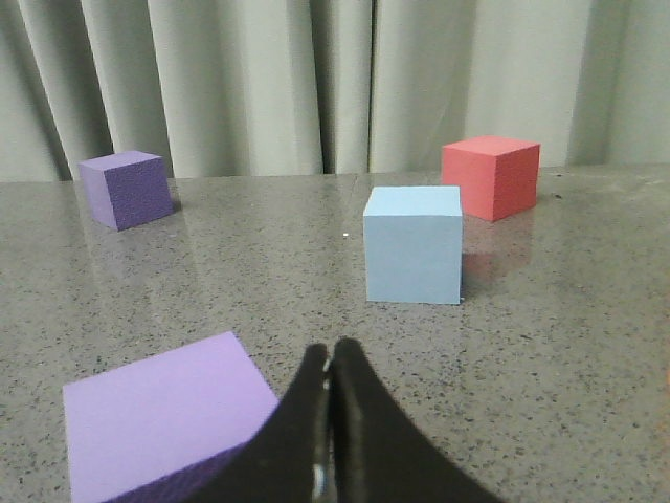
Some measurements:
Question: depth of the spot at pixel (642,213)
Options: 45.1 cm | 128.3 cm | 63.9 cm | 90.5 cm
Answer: 45.1 cm

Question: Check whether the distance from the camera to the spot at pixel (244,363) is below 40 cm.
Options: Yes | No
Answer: Yes

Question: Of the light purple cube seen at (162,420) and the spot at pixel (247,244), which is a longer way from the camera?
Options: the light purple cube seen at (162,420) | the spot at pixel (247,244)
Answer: the spot at pixel (247,244)

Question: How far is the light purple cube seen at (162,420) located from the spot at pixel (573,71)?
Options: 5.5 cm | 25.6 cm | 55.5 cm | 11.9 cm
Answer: 55.5 cm

